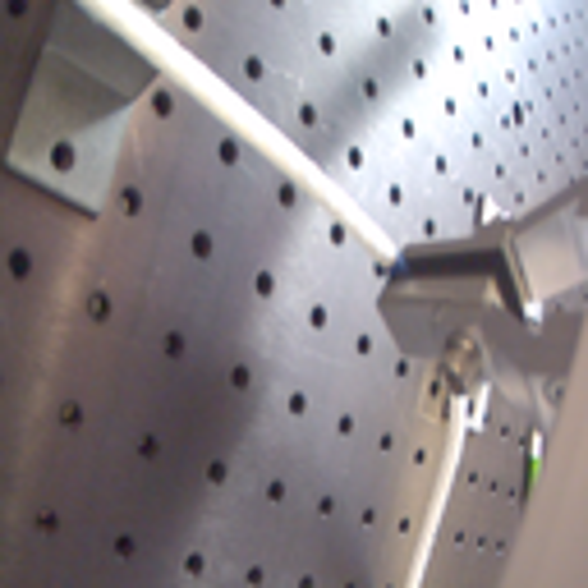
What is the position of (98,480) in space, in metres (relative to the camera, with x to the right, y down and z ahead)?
(-0.058, 0.040, 0.128)

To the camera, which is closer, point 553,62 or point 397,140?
point 397,140

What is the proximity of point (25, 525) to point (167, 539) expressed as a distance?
4.5 cm

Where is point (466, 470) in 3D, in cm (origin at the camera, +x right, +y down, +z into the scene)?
(8.7, 6.7, 23.4)

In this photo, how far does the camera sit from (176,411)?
0.468ft

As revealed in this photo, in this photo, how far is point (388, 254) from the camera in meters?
0.131

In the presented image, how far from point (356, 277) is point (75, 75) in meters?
0.114

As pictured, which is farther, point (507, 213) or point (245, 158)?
point (507, 213)

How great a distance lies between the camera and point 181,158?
0.463ft

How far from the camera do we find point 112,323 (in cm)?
13.0

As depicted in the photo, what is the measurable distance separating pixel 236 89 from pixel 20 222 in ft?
0.245

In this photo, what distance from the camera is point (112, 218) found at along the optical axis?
0.129 meters

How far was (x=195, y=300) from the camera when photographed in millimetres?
145

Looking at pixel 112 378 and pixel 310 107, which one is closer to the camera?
pixel 112 378

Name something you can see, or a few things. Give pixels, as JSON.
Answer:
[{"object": "cable", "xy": [254, 126]}]

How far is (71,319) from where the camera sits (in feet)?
0.404

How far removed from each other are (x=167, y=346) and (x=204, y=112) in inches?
2.26

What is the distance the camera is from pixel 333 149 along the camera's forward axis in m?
0.176
